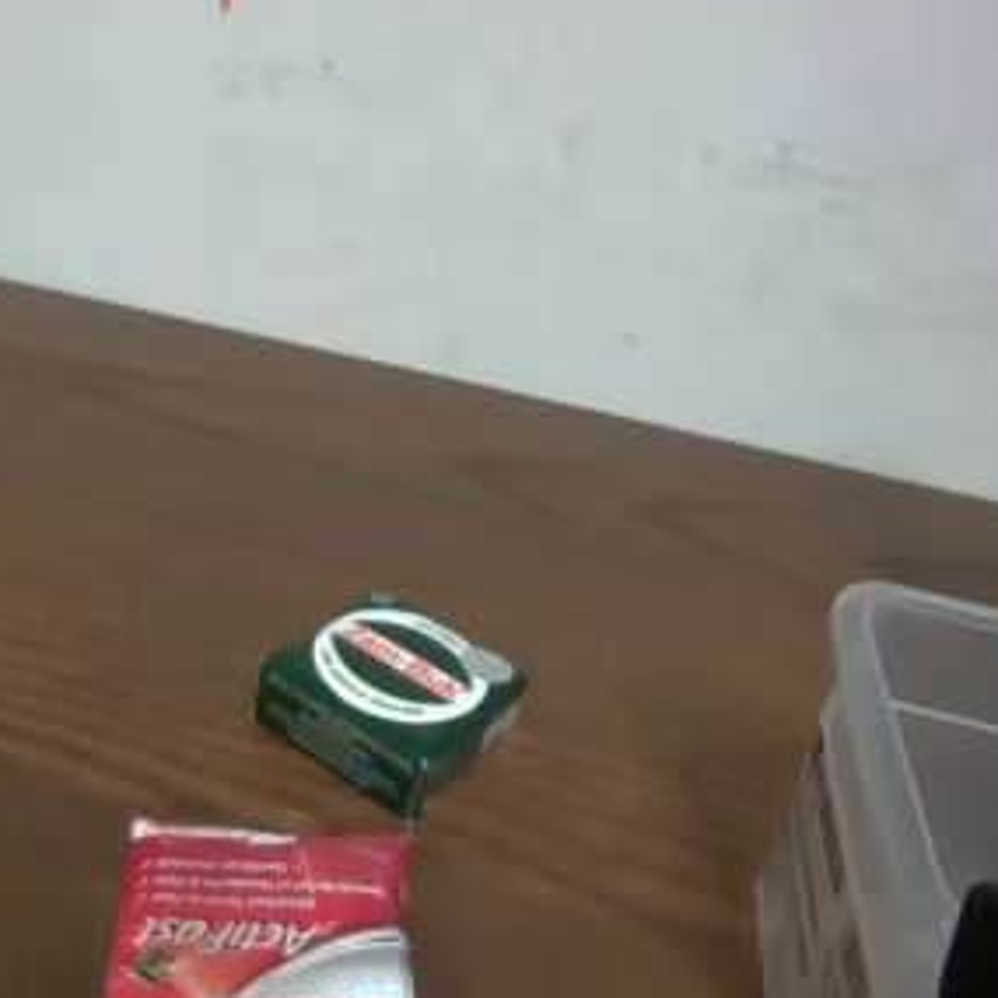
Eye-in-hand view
check: width of the small green box < 1 inch?
no
Please report the distance between the lens and the small green box.
13.5 inches
